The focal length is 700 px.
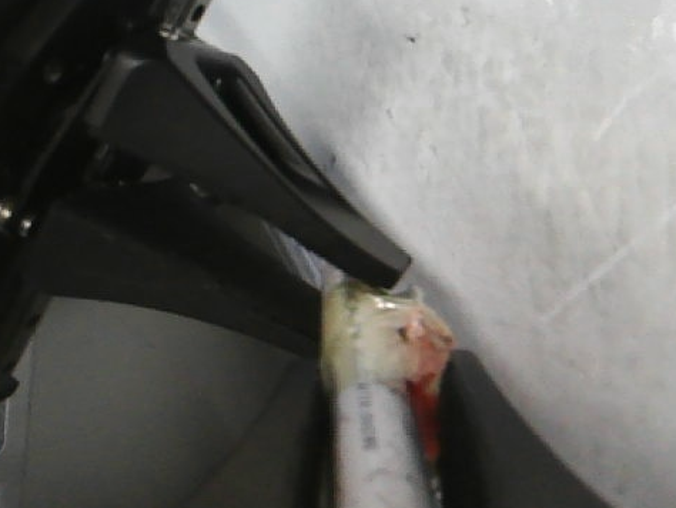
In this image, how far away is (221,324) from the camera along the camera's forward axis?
156 mm

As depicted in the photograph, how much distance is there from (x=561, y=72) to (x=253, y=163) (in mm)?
98

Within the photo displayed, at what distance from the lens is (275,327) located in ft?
0.509

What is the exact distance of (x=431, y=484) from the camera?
0.088 meters

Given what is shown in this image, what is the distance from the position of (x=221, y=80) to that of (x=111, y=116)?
0.036 meters

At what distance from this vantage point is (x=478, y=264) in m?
0.216

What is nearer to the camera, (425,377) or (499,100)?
(425,377)

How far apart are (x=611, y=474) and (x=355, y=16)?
17.5 cm

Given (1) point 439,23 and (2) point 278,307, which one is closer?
(2) point 278,307

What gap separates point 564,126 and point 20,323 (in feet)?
0.497

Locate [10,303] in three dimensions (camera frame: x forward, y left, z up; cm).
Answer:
(17.3, 7.8, -1.1)

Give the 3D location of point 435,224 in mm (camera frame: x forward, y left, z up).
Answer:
(229, -32, 10)

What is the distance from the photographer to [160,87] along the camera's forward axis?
0.464ft

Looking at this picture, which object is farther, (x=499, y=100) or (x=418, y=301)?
(x=499, y=100)

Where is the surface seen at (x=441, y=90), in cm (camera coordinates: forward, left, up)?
(22.4, -3.4, 5.3)

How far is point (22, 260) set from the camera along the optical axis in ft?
0.513

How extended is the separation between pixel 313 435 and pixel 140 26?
4.05 inches

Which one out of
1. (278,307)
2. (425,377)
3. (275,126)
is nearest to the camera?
(425,377)

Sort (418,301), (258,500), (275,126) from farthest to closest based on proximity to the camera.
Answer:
1. (275,126)
2. (418,301)
3. (258,500)

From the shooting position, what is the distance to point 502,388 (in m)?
0.211

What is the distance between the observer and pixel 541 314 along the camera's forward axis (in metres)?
0.199

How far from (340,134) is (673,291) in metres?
0.136

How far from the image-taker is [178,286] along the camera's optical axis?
0.155 m
